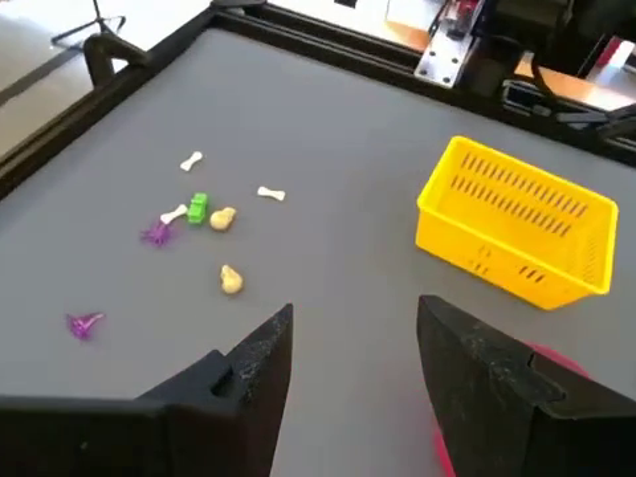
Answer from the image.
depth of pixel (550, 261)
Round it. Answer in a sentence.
The camera sees pixel (550, 261) at a depth of 0.40 metres.
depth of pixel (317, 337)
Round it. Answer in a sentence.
The camera sees pixel (317, 337) at a depth of 0.32 metres.
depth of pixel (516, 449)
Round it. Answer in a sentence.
The camera sees pixel (516, 449) at a depth of 0.06 metres.
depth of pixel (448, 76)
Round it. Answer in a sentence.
The camera sees pixel (448, 76) at a depth of 0.55 metres.
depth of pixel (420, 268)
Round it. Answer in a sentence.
The camera sees pixel (420, 268) at a depth of 0.38 metres.
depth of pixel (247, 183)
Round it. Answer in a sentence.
The camera sees pixel (247, 183) at a depth of 0.41 metres.
